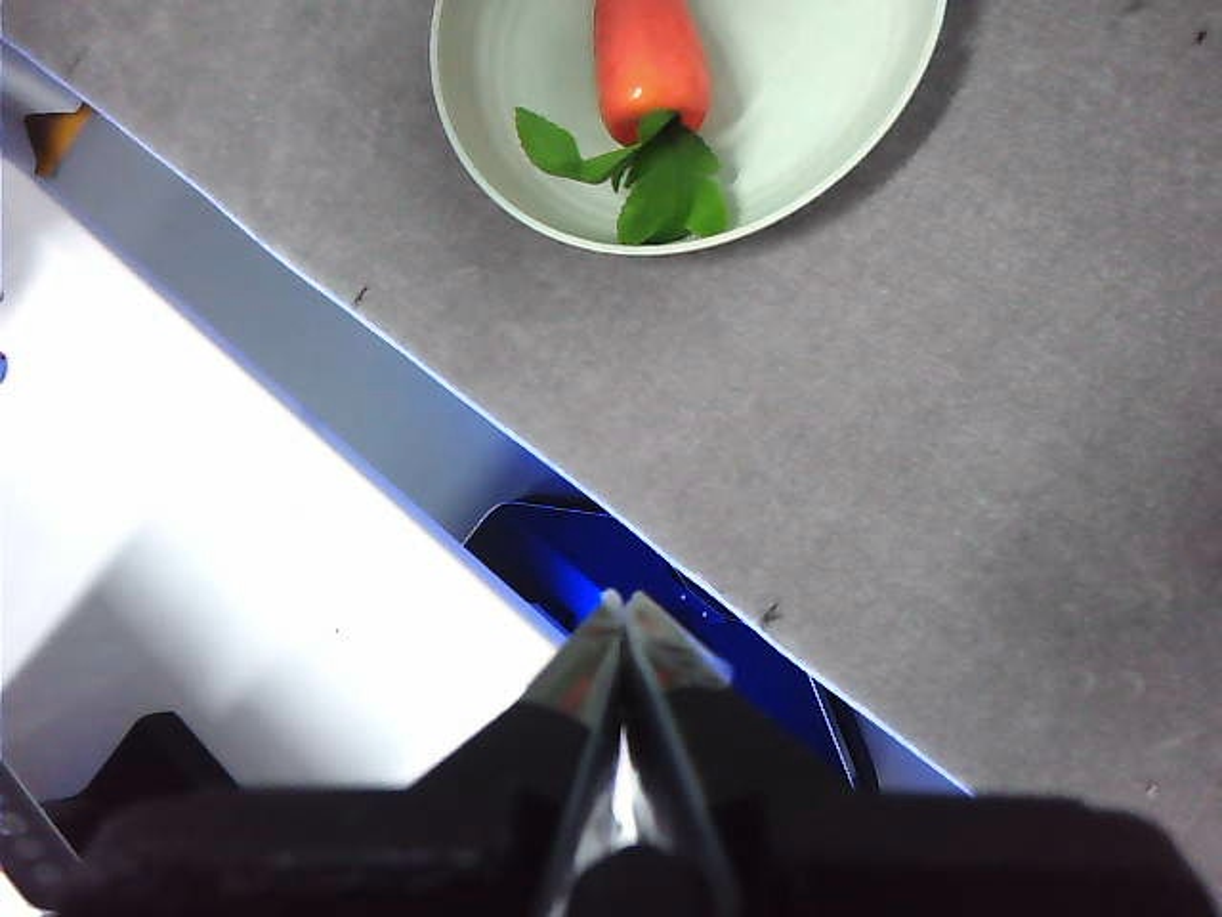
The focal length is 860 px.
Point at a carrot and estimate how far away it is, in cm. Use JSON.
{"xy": [646, 39], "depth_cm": 31.2}
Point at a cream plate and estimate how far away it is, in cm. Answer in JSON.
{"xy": [812, 75], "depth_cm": 33.2}
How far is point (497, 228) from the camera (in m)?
0.363
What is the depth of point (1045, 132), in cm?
30.8
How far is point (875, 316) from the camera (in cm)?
31.5
